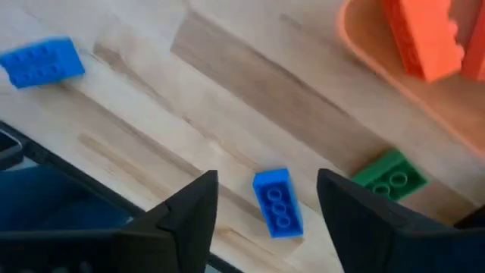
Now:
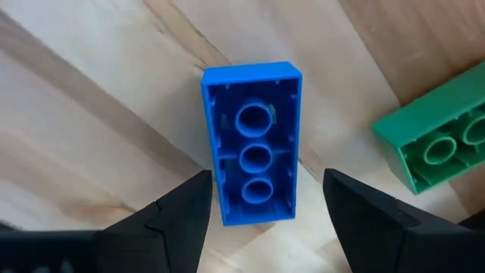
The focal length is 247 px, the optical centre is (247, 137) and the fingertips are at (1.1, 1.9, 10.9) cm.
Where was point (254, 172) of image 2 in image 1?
[278, 212]
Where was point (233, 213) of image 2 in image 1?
[275, 231]
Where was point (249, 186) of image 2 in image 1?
[279, 220]
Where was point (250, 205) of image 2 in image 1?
[281, 228]
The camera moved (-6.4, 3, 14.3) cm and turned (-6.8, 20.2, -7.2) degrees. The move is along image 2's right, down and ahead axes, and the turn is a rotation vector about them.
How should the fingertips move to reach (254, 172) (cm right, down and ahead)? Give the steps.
Same point in image 1: (278, 212)
Lens distortion: small
With the camera's turn undone = (278, 212) rotated by (6.8, -20.2, 7.2) degrees = (182, 180)
Shift in x = 182 − 254 = -72 px
Pixels from centre = 182 − 247 = -65 px
Depth = (focal length × move right − pixels from centre × move ahead) / shift = (247 × (-6.4) − (-65) × 14.3) / (-72) = (-1580.8 − (-929.5)) / (-72) = -651.3 / (-72) = 9.0 cm
Right of the camera = (x − centre x) × depth / focal length = (254 − 247) × 9.0 / 247 = 0.3 cm
Down from the camera = (y − centre y) × depth / focal length = (172 − 137) × 9.0 / 247 = 1.3 cm
From the fingertips = (right, down, depth) − fingertips = (0.3, 1.3, 9.0) − (1.1, 1.9, 10.9) = (-0.8, -0.6, -1.9) cm
Between the fingers? maybe
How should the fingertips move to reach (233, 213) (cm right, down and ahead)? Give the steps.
Same point in image 1: (275, 231)
Lens distortion: small
With the camera's turn undone = (275, 231) rotated by (6.8, -20.2, 7.2) degrees = (177, 198)
Shift in x = 177 − 233 = -56 px
Pixels from centre = 177 − 247 = -70 px
Depth = (focal length × move right − pixels from centre × move ahead) / shift = (247 × (-6.4) − (-70) × 14.3) / (-56) = (-1580.8 − (-1001)) / (-56) = -579.8 / (-56) = 10.4 cm
Right of the camera = (x − centre x) × depth / focal length = (233 − 247) × 10.4 / 247 = -0.6 cm
Down from the camera = (y − centre y) × depth / focal length = (213 − 137) × 10.4 / 247 = 3.2 cm
From the fingertips = (right, down, depth) − fingertips = (-0.6, 3.2, 10.4) − (1.1, 1.9, 10.9) = (-1.7, 1.3, -0.5) cm
Between the fingers? maybe
